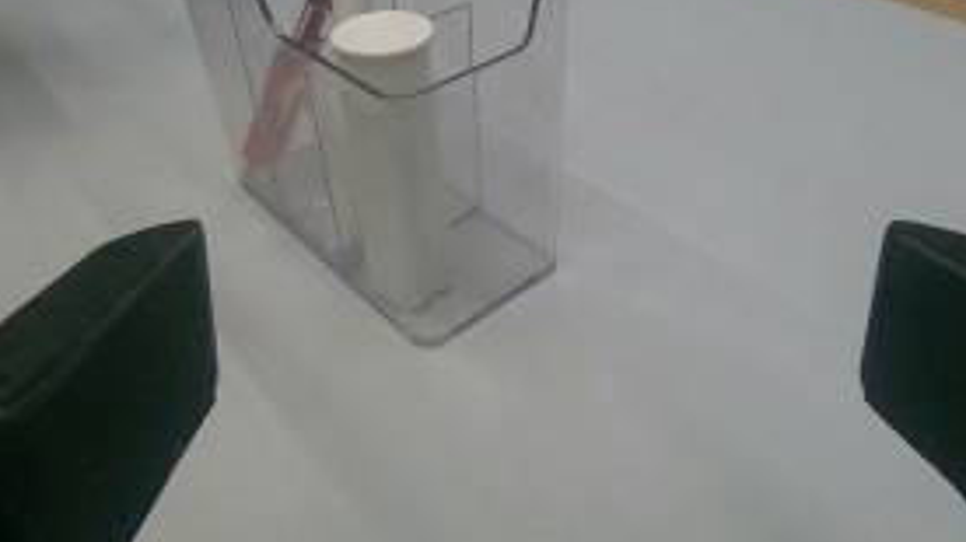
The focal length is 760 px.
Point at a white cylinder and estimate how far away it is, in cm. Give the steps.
Location: (383, 40)
Endpoints: (381, 11), (406, 311)
Apparent size = √((406 - 381)² + (311 - 11)²) = 301 px
True size ≈ 8.4 cm
Depth = focal length · true size / apparent size = 760 · 8.4 / 301 = 21.2 cm
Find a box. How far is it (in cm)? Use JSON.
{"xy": [295, 103], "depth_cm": 21.8}
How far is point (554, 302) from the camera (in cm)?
24.5
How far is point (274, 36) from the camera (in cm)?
20.9
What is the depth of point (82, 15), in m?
0.457
